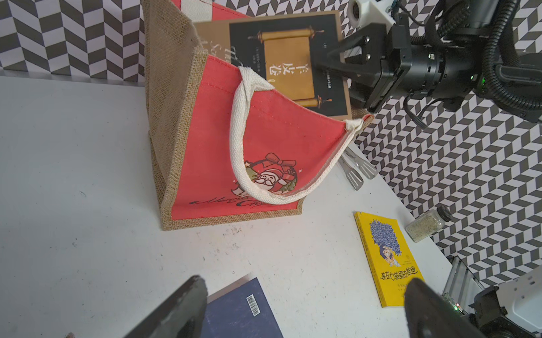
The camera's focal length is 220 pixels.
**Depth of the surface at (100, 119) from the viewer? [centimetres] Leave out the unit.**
41.5

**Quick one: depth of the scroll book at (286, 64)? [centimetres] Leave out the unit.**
27.9

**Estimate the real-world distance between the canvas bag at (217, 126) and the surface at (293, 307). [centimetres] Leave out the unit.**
28.7

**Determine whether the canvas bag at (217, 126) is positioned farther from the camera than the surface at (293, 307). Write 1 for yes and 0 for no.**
0

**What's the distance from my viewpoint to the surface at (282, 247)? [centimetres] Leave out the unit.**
41.1

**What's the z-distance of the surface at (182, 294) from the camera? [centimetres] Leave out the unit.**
8.2

